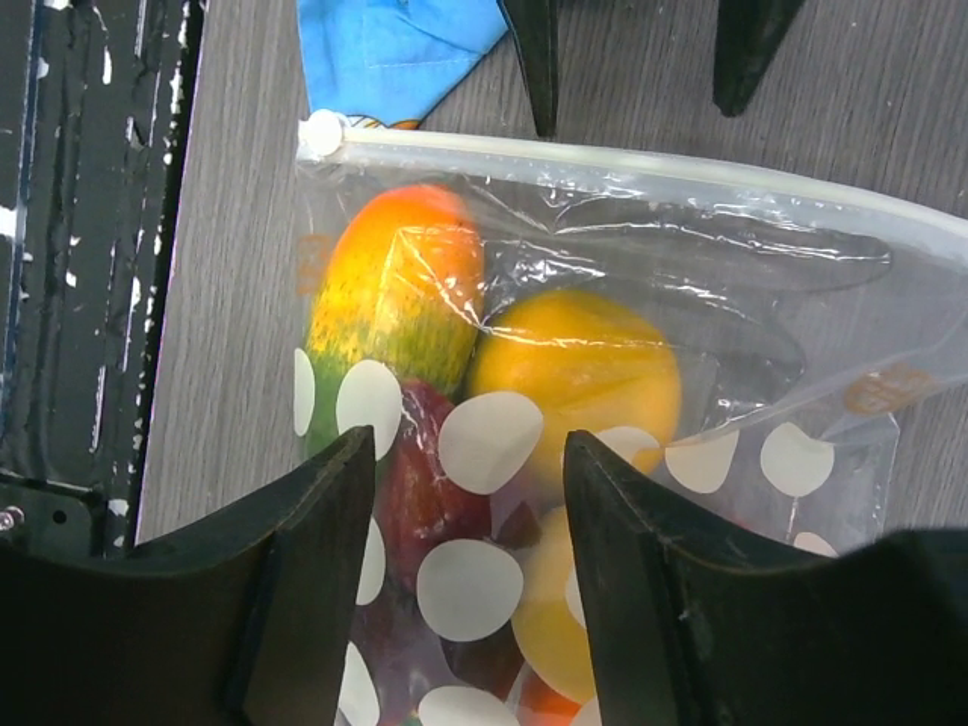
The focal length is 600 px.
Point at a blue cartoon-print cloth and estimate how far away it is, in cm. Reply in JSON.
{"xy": [381, 59], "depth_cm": 22.7}
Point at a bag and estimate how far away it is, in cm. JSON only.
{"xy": [734, 321], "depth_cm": 17.3}
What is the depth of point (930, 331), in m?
0.175
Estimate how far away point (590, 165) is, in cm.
16.8
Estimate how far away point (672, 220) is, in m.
0.166
